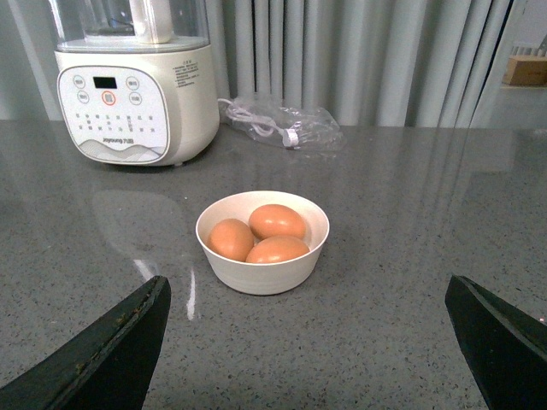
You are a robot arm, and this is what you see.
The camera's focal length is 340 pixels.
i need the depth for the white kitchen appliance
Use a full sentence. The white kitchen appliance lies at roughly 423 millimeters from the camera.
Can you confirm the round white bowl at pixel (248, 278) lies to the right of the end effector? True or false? False
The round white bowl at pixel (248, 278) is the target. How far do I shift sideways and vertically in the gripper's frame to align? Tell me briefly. It's 29 millimeters to the left and 114 millimeters down.
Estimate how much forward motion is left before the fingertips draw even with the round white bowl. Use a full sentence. In the gripper's forward direction, the gap from the tips to the round white bowl measures 132 millimeters.
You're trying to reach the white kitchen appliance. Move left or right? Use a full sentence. With respect to the fingers, the white kitchen appliance is located on the left.
